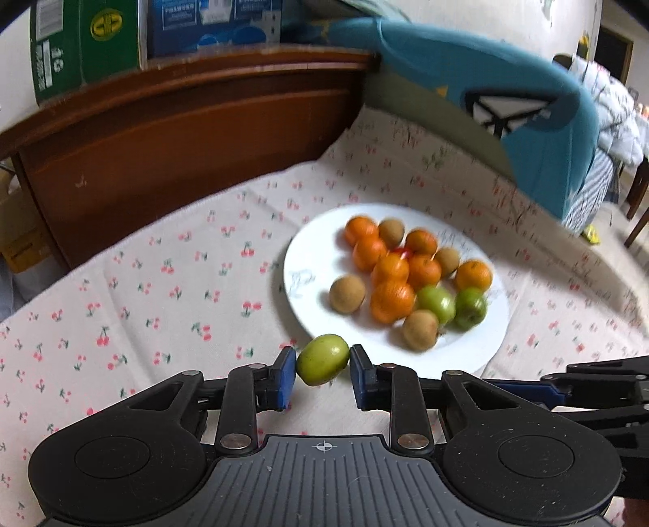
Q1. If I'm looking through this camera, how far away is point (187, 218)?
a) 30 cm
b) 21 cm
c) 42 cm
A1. a)

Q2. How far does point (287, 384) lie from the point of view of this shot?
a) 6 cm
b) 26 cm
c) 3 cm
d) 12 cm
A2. d)

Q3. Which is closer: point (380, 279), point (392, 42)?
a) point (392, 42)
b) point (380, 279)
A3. b)

